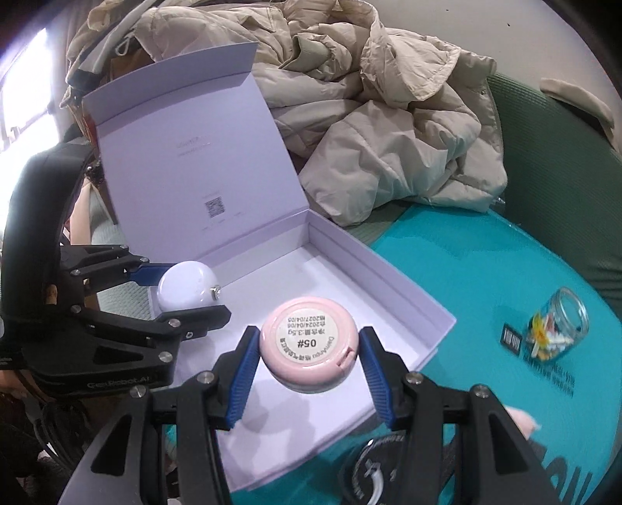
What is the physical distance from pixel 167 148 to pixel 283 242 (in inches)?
7.40

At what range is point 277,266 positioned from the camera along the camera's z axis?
0.303 meters

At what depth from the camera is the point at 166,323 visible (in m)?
0.112

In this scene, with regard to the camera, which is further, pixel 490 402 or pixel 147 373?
pixel 147 373

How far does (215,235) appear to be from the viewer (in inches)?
9.86

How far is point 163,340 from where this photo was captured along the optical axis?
0.343ft

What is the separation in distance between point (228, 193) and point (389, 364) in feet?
0.790

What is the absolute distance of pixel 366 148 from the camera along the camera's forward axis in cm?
30.2

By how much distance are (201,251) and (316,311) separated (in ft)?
0.634

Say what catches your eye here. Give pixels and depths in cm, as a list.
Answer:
- lilac box (408,307): 21.7 cm

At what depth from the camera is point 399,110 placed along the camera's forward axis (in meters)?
0.308

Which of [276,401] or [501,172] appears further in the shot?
[501,172]

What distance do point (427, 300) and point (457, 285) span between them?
0.125 metres

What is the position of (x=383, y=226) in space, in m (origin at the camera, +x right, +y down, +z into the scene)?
(0.118, -0.067, 0.364)

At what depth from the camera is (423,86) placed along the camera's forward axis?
258 millimetres

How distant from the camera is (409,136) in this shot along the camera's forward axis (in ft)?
0.939

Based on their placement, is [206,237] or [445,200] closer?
[206,237]

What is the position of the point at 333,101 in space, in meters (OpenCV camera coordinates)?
(0.039, -0.265, 0.313)
